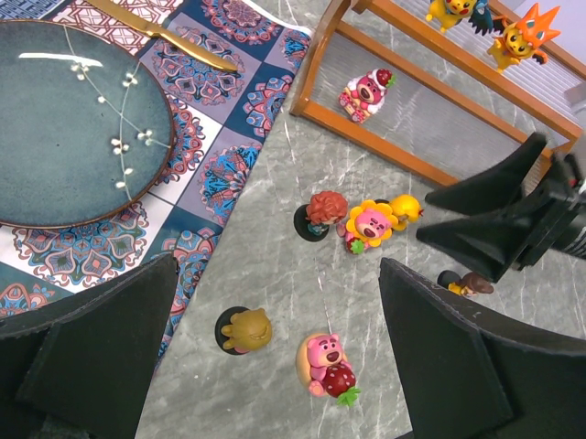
Am I, at my fingertips, closer than 9 inches to the dark teal plate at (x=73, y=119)? Answer in JSON. -> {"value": false}
Which way is the olive toy from the gripper, left or right? Answer in JSON. -> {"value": "left"}
Would a 2 inches advance of the TCP along its approach vector fall short of the strawberry? Answer in JSON. -> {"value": false}
Tell me the distance from the camera to the olive toy. (in inches) A rough figure will do. Answer in JSON. -> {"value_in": 12}
In image terms, is the strawberry left of the end effector? Answer in JSON. -> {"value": false}
